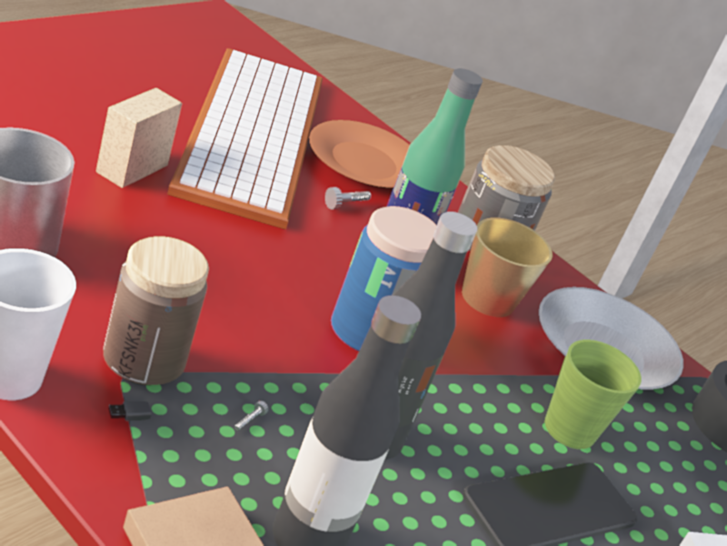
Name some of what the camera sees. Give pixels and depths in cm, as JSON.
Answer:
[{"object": "jar", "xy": [155, 310], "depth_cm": 96.0}, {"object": "cup", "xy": [499, 276], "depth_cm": 121.8}, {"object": "plate", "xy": [360, 151], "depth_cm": 144.9}, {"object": "keyboard", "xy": [249, 140], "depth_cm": 137.1}]

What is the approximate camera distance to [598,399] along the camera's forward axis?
107.0cm

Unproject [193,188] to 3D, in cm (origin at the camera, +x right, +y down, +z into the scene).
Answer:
(-18.0, -8.9, 125.6)

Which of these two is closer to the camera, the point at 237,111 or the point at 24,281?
the point at 24,281

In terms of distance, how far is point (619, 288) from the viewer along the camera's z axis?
2919mm

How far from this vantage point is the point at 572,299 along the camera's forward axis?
4.245ft

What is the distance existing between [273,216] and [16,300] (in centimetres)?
35.8

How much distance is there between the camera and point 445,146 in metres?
1.18

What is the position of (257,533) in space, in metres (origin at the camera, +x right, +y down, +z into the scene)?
(-0.082, 0.201, 0.920)

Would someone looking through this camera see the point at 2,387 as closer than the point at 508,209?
Yes

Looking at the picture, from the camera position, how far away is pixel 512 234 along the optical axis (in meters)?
1.28

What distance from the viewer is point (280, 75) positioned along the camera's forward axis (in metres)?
1.52

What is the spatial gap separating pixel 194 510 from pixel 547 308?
0.51m

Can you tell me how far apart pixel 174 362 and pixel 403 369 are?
0.643ft

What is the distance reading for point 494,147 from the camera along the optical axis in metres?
1.33

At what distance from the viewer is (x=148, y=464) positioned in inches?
37.14

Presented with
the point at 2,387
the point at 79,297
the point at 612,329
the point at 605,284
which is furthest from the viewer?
the point at 605,284

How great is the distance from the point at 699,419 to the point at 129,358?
1.899ft
